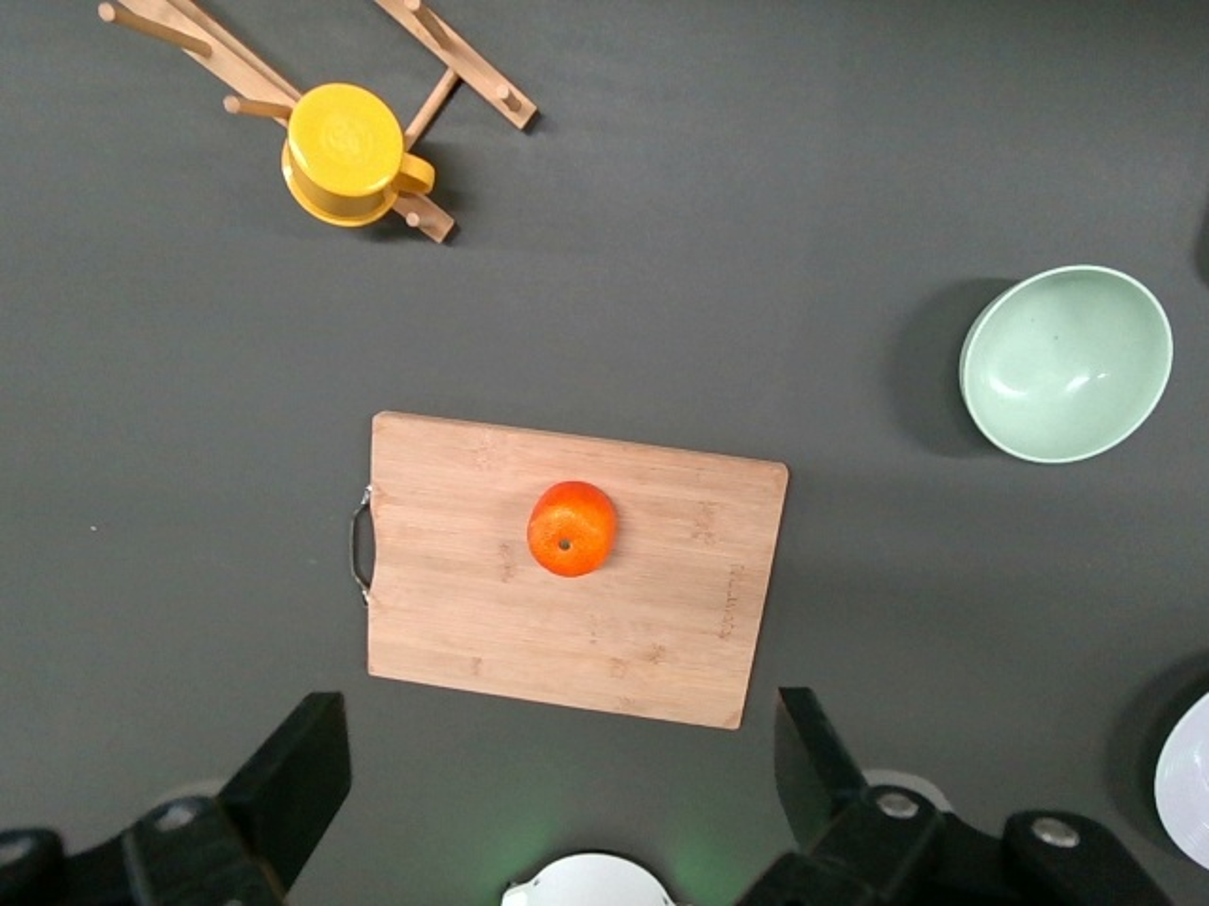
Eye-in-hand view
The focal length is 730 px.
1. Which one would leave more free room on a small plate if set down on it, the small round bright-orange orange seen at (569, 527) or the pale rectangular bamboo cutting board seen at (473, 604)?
the small round bright-orange orange
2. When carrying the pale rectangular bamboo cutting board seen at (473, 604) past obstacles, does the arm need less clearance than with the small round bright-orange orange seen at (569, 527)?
no
